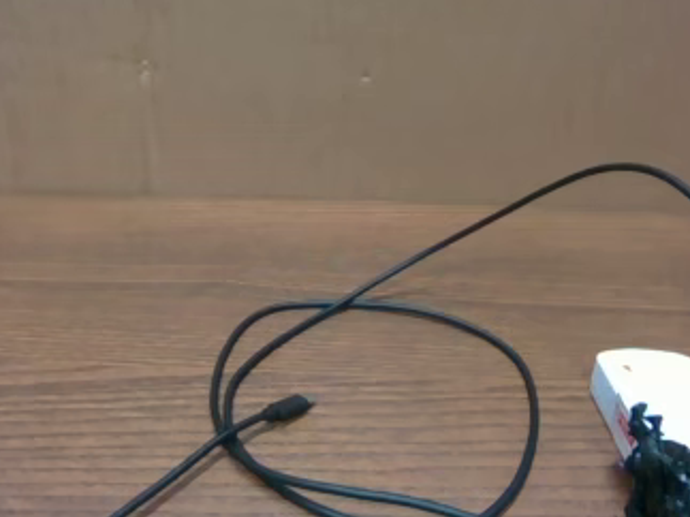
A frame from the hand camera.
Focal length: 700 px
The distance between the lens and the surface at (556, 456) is 36.4cm.
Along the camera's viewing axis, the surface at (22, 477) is 33.4cm out.
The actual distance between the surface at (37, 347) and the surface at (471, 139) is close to 39.1cm.
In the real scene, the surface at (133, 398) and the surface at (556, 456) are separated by 22.8cm, point to point.
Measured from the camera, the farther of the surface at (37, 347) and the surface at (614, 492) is the surface at (37, 347).
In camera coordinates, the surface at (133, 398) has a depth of 38.8cm.
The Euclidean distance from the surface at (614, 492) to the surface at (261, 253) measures 30.2cm.
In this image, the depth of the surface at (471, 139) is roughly 61.4cm.
